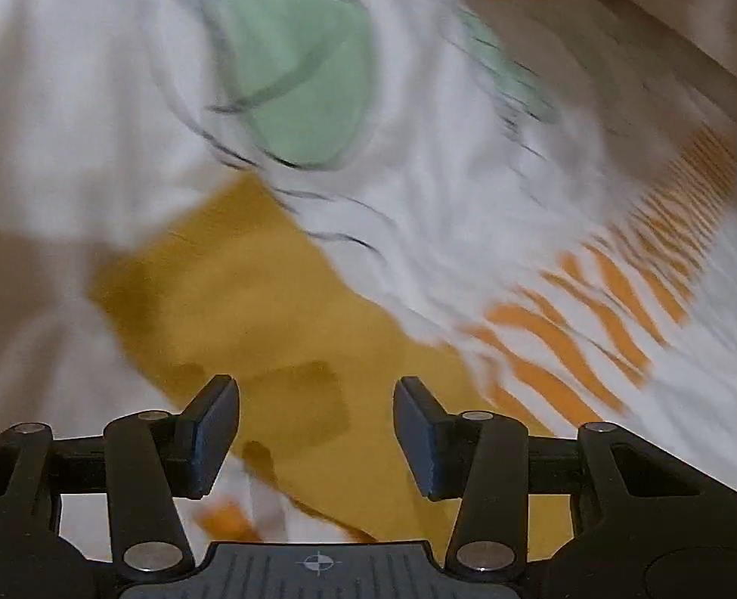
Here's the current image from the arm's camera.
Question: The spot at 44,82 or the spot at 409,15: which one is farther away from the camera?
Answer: spot at 409,15

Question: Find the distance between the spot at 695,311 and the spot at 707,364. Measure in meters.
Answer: 0.087

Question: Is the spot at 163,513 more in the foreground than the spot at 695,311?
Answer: yep

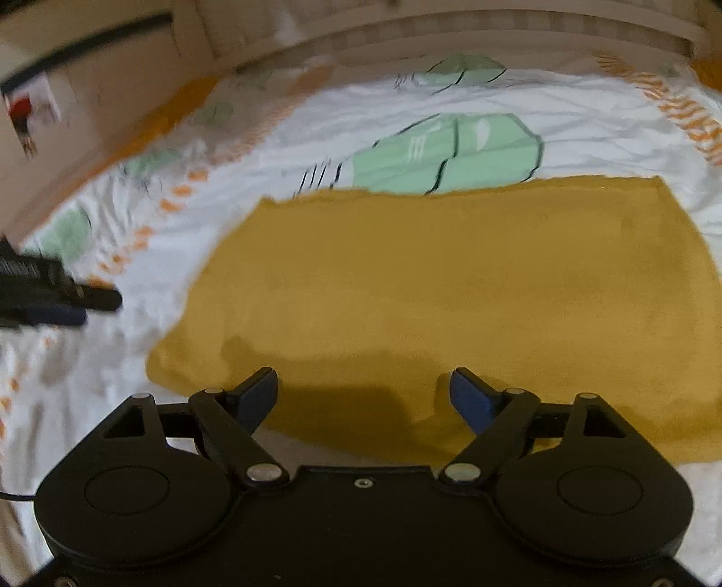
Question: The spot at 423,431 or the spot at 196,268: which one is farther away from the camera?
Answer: spot at 196,268

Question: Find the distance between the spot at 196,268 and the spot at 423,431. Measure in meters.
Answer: 0.263

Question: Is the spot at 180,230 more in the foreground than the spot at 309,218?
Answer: nope

